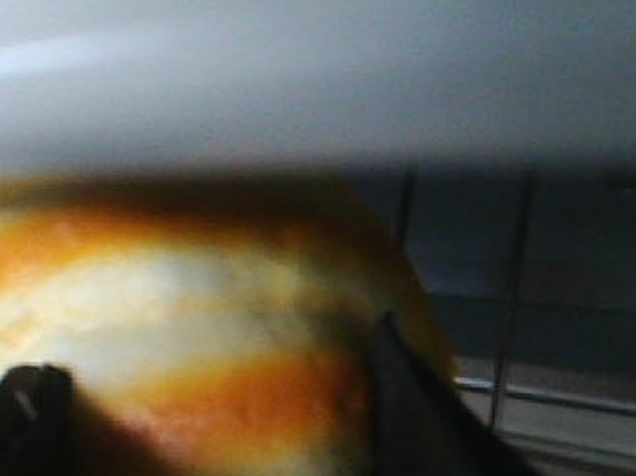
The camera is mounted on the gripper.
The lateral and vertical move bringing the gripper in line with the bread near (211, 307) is 0.1 centimetres to the left and 2.4 centimetres up.
